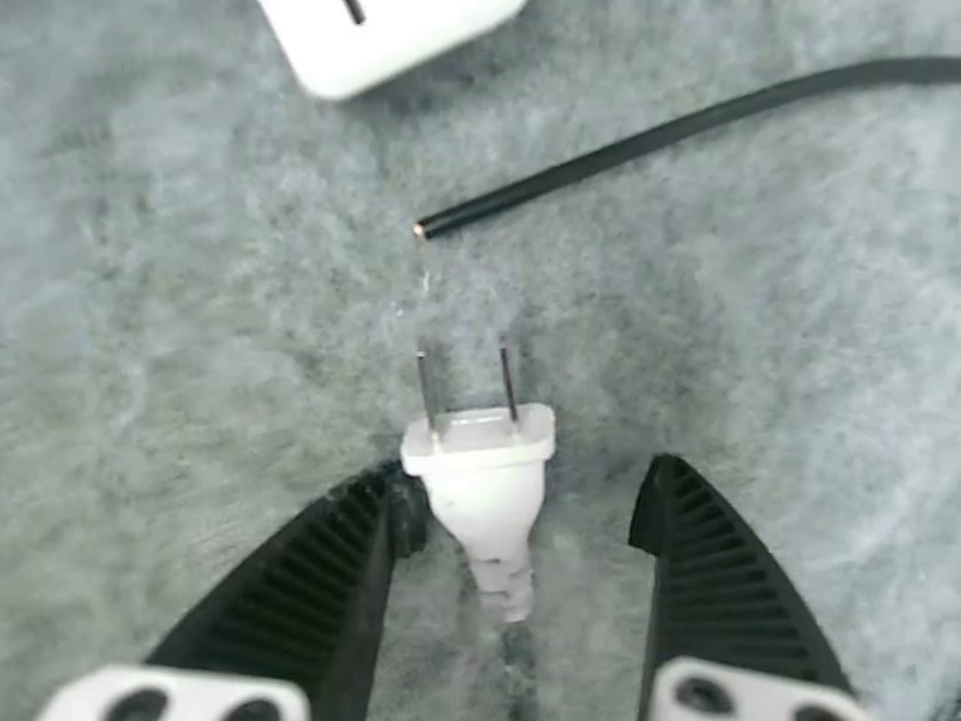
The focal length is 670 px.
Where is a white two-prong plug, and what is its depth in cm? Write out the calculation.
Position in the image: (478, 458)
Edge pixels: (404, 467), (544, 487)
Span in the image = sqrt((544 - 404)^2 + (487 - 467)^2) = 141 px
Actual span: about 2.3 cm
Distance = focal length * actual span / span in the image = 670 * 2.3 / 141 = 10.9 cm
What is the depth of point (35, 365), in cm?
9.8
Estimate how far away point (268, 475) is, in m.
0.11
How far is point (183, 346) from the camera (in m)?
0.10
